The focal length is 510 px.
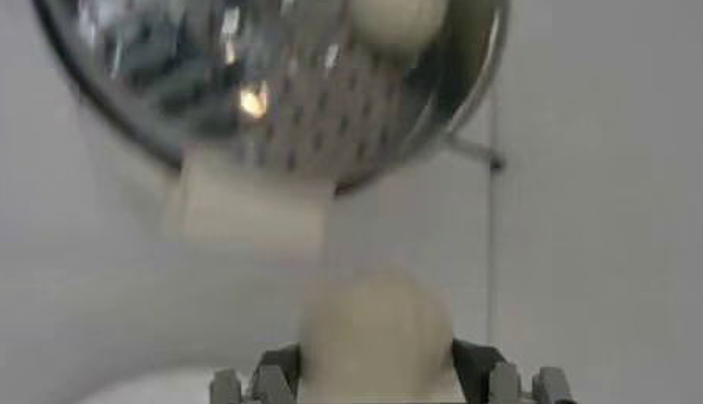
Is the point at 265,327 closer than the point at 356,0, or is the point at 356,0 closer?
the point at 356,0

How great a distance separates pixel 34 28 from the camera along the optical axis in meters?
0.43

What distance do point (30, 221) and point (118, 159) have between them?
0.08 metres

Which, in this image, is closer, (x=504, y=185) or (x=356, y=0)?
(x=356, y=0)

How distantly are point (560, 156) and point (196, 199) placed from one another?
40.3 centimetres

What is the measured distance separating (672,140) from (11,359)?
0.59m

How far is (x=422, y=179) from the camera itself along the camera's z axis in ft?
1.84

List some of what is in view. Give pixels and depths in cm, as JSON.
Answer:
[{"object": "smooth cream-white dome", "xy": [377, 325], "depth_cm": 23.1}]

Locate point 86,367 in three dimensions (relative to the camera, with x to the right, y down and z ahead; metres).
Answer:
(-0.213, 0.133, 0.402)

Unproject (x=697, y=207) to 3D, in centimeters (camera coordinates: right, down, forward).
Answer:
(30.9, 0.5, 45.1)

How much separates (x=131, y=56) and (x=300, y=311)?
0.27 m

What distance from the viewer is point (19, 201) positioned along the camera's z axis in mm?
404

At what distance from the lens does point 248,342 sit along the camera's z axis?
17.95 inches

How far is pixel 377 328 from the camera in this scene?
23.0cm

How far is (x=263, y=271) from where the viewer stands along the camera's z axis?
18.64 inches

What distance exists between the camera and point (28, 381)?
1.260 feet

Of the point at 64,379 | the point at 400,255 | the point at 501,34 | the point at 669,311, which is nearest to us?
the point at 501,34

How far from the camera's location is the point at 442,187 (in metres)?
0.57
